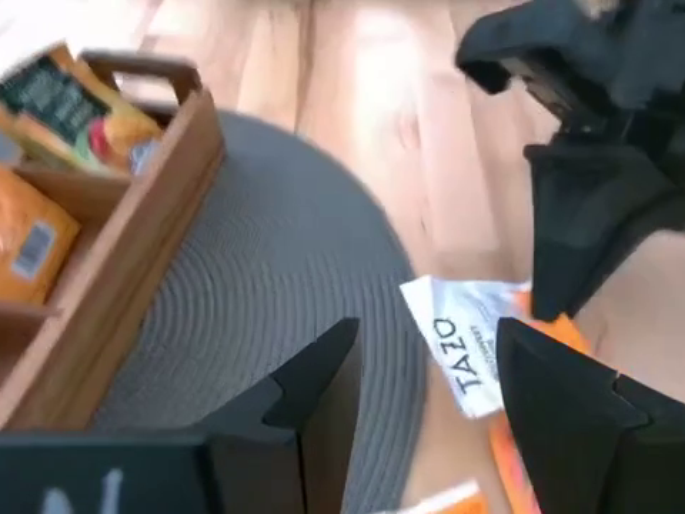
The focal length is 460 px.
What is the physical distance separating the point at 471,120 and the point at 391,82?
7.8cm

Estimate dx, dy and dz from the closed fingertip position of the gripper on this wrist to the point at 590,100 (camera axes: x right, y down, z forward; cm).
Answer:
(7.1, -7.8, 5.6)

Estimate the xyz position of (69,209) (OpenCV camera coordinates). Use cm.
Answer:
(-14.8, -2.6, 26.7)

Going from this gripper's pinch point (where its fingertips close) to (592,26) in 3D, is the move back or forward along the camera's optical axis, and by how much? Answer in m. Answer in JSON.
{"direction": "forward", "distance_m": 0.039}

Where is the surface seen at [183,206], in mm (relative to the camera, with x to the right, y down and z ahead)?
(-91, -29, 278)

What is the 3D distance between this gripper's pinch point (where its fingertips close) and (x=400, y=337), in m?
0.136

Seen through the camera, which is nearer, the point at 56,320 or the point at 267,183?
the point at 56,320

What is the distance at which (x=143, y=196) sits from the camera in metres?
0.236

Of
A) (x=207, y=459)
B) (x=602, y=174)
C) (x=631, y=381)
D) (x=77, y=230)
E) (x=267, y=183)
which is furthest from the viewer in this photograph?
(x=267, y=183)

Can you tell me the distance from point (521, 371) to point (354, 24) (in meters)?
0.428

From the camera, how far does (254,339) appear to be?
242 millimetres

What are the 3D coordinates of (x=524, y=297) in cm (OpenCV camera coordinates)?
(9.3, 2.1, 22.7)

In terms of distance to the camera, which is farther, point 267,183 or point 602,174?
point 267,183

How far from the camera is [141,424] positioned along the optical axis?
21.8 cm

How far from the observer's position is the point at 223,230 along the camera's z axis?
0.940ft

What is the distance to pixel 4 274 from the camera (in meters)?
0.229

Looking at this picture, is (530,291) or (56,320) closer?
(56,320)

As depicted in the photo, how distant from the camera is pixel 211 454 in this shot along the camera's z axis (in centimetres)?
3.7

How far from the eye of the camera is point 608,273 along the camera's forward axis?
201mm

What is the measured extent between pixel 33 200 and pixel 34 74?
0.066 m

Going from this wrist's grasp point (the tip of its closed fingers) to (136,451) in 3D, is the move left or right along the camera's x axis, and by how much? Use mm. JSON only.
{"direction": "left", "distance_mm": 37}

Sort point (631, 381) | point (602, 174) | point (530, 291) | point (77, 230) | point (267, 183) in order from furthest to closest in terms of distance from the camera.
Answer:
point (267, 183)
point (77, 230)
point (530, 291)
point (602, 174)
point (631, 381)

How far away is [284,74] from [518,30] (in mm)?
269

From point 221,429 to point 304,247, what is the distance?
21.8 centimetres

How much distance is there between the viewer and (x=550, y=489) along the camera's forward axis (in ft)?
0.249

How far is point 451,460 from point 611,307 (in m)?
0.131

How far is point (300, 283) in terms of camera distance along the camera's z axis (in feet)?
0.861
